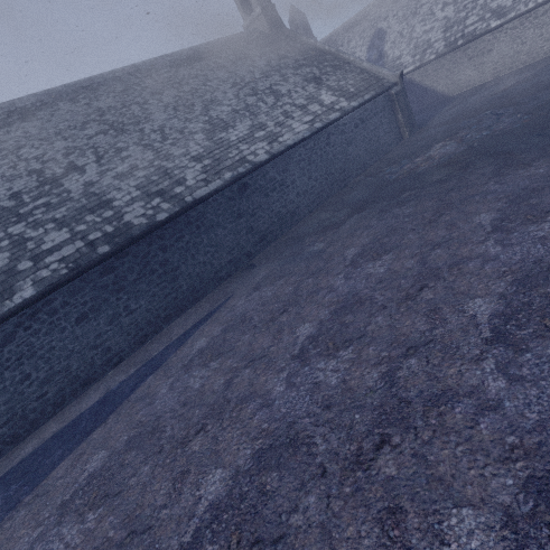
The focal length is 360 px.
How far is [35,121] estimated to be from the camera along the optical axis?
48.6 feet

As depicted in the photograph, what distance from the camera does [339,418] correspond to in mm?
4796

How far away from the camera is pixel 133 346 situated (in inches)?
444

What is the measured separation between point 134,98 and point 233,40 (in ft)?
26.4

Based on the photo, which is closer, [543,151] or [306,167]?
[543,151]

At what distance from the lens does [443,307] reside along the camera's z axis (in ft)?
18.8

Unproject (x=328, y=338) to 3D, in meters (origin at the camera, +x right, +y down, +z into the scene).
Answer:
(1.03, 1.21, 6.62)

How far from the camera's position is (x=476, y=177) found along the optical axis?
9940mm

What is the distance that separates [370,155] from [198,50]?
10.6m

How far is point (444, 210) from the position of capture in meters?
9.10

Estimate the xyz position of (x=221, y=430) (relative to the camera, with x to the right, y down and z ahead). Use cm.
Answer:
(-86, 257, 588)

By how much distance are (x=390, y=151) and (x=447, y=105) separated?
26.1ft

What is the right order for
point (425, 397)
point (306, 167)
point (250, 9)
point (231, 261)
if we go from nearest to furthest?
point (425, 397)
point (231, 261)
point (306, 167)
point (250, 9)

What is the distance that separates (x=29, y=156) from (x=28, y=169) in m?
0.80

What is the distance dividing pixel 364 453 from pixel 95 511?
14.7ft

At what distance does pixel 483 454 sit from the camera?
11.2ft

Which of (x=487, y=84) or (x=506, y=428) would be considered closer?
(x=506, y=428)

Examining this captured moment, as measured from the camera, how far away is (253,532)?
157 inches

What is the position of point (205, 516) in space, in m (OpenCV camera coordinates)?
(-0.87, 3.09, 4.53)

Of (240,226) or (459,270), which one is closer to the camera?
(459,270)

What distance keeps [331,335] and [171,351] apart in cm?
509

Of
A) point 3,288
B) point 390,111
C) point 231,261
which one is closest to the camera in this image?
point 3,288

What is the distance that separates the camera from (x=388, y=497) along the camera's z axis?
3.53 metres
